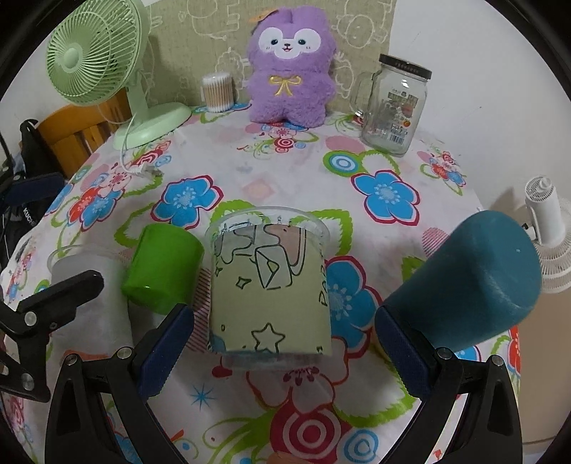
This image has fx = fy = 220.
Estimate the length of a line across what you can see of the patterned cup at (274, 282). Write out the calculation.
True size ≈ 5.6 cm
Edges: (211, 282), (325, 282)
Size in pixels = 325 - 211 = 114 px
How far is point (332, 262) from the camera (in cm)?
17.1
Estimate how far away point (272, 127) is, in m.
0.301
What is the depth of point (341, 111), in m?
0.357
